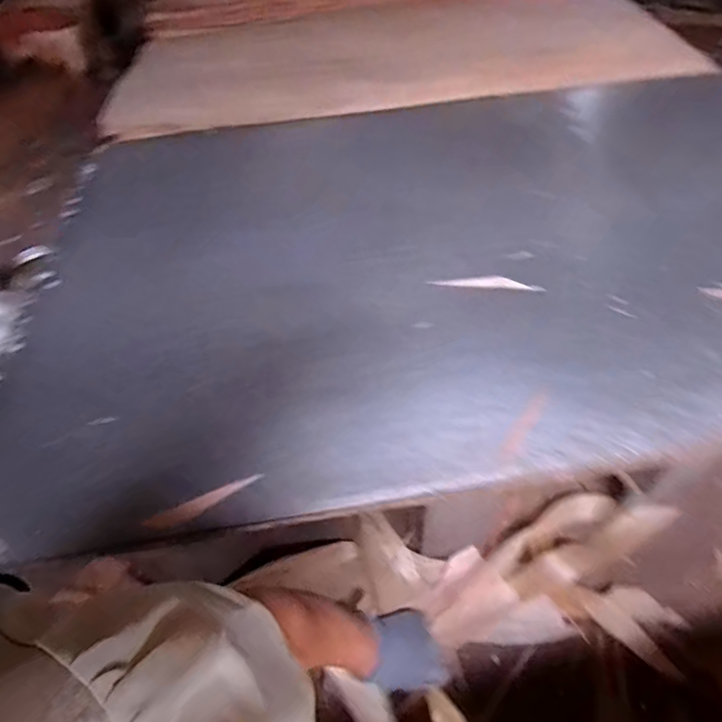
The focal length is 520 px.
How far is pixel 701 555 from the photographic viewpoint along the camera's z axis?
1.407 m

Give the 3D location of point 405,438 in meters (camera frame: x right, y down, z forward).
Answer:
(0.066, 0.115, 0.770)

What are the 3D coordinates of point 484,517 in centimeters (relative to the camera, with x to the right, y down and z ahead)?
(33.9, 42.9, 141.3)

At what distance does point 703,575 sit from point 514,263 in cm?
100.6

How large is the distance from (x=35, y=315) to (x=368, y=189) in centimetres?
76.9

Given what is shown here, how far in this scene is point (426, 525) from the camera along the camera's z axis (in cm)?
140.3

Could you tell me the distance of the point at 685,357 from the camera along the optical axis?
0.857 metres

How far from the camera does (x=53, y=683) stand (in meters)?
0.161

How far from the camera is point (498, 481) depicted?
2.418 ft

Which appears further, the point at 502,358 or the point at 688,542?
the point at 688,542

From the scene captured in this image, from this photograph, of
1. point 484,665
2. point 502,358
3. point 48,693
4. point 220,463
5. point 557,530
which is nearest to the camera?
point 48,693

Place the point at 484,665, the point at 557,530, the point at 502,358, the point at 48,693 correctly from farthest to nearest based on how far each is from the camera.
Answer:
the point at 557,530
the point at 484,665
the point at 502,358
the point at 48,693

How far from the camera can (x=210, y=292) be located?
1042 millimetres

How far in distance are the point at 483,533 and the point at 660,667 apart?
47.2cm

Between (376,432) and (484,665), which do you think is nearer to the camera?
(376,432)

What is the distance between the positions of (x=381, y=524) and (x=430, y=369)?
716 mm

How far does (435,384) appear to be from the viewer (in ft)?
2.770

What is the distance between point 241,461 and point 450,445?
12.12 inches

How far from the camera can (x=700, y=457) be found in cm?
131.3

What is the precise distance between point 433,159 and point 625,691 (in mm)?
1328

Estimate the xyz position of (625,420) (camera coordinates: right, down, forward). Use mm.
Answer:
(397, 89, 774)

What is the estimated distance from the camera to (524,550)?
4.494ft
